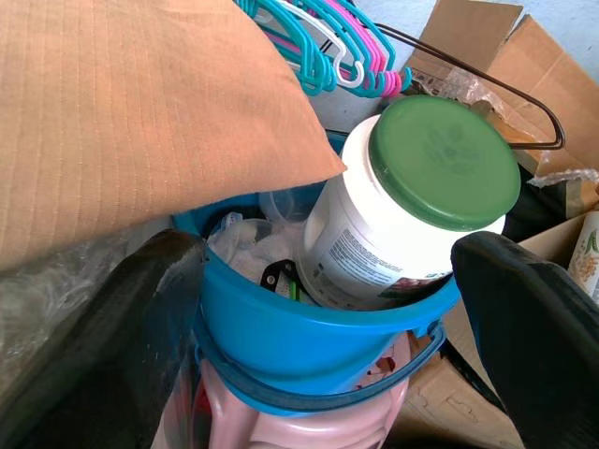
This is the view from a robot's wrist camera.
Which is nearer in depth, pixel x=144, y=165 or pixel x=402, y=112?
The closer one is pixel x=144, y=165.
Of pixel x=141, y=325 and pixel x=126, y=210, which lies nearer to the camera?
Pixel x=141, y=325, it seems.
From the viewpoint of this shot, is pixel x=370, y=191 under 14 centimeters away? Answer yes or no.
No.
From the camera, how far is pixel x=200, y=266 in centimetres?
Somewhere near 9.7 centimeters.
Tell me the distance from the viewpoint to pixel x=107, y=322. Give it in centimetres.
Depth: 6.0 centimeters.
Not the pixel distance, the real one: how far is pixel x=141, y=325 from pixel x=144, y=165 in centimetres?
Just about 6.6 centimeters.
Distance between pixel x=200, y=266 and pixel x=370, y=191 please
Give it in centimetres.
I'd say 19.1 centimeters.
